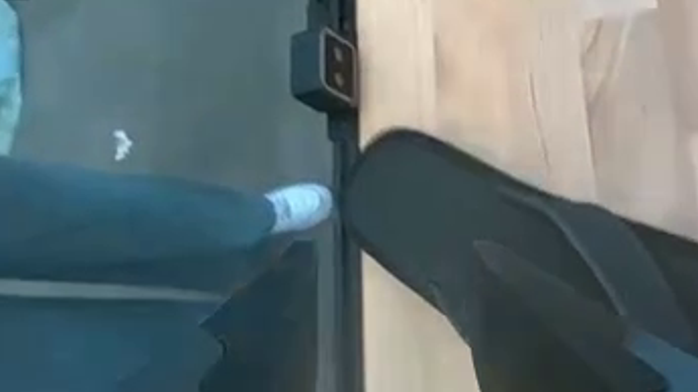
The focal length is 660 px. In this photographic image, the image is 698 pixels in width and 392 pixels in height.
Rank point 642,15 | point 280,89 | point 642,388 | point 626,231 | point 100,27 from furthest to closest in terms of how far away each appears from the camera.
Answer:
1. point 100,27
2. point 280,89
3. point 642,15
4. point 626,231
5. point 642,388

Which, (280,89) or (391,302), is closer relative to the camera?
(391,302)

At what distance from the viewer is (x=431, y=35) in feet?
1.440

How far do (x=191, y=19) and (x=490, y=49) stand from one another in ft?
4.515

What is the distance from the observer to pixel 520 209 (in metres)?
0.359

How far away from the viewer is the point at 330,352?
432 millimetres

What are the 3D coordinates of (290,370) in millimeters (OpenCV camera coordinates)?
(-6, 19, 73)

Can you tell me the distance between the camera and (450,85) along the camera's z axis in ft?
1.401

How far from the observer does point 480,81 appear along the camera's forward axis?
0.418 metres

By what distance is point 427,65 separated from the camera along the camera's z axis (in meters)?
0.437

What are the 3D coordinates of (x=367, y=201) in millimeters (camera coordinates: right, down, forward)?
(12, 3, 421)

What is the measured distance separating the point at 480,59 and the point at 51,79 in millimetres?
1743

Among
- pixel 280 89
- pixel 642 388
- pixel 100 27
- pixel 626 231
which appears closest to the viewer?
pixel 642 388

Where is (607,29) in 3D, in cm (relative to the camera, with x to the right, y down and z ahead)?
(15.6, -10.1, 38.8)

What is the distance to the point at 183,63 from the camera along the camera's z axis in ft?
5.379

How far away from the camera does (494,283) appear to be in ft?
0.297

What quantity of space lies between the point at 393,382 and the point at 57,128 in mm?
1663

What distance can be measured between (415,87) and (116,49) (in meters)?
1.526

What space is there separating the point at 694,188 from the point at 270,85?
48.44 inches

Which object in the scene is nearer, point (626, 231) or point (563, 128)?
point (626, 231)

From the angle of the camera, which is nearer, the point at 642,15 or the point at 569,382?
the point at 569,382

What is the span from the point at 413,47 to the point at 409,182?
101mm

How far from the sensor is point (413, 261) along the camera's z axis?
15.27 inches
